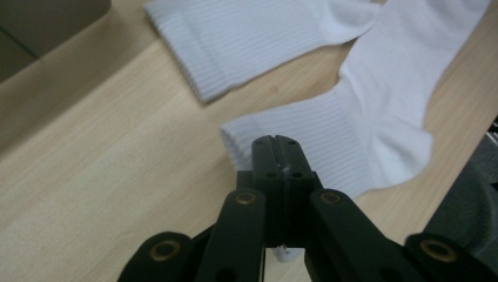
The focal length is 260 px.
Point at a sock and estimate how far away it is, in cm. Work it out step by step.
Position in the image: (379, 80)
Edges: (345, 61), (425, 166)
Apparent span = sqrt((425 - 345)^2 + (166 - 61)^2) = 132 px
True span ≈ 9.6 cm
Distance = focal length * true span / apparent span = 260 * 9.6 / 132 = 18.9 cm
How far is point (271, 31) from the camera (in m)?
0.184
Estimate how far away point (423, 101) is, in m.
0.207
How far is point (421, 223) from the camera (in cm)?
19.0
